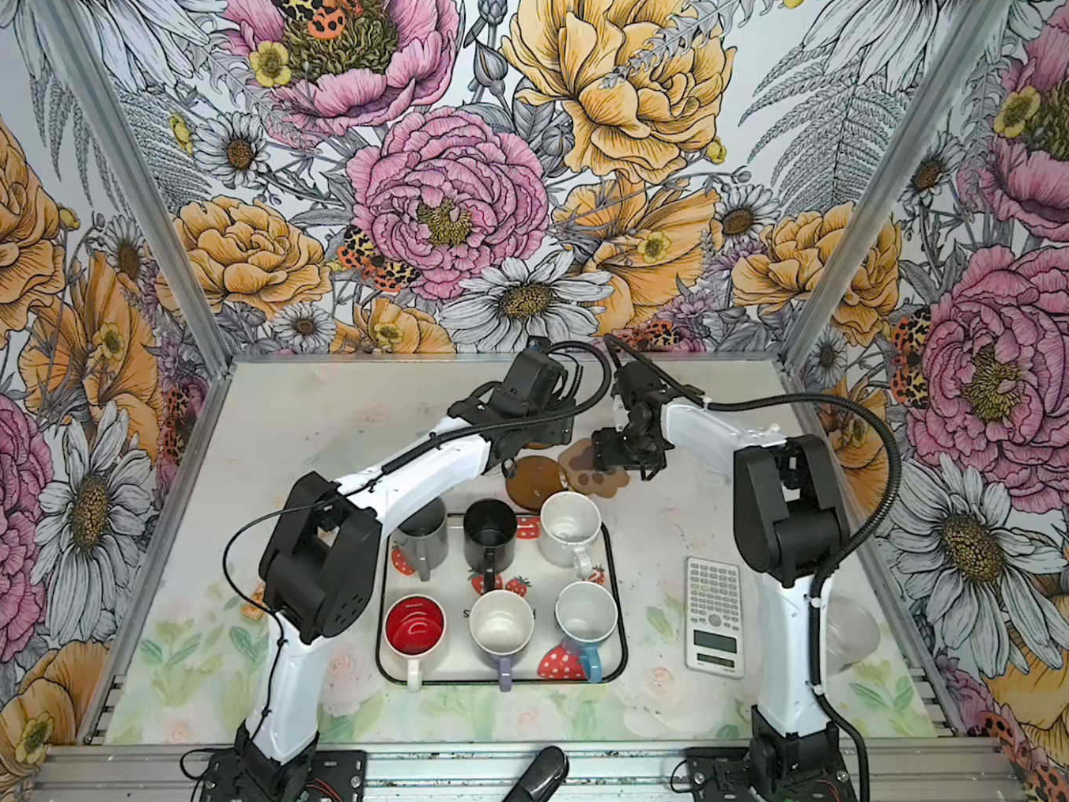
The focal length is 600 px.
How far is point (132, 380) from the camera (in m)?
0.973
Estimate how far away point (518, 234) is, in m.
1.073
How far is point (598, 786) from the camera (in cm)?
76.5
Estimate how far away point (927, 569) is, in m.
0.913
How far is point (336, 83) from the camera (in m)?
0.887
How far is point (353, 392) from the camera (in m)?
1.280
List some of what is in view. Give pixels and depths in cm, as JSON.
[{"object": "white mug blue handle", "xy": [585, 611], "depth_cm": 86.5}, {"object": "white strawberry tray", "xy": [534, 617], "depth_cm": 80.3}, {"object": "white mug purple handle", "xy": [500, 622], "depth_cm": 87.8}, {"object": "black stapler", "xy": [550, 769], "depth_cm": 70.9}, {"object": "white calculator", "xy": [715, 628], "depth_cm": 86.8}, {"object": "red inside white mug", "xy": [414, 626], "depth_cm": 86.0}]
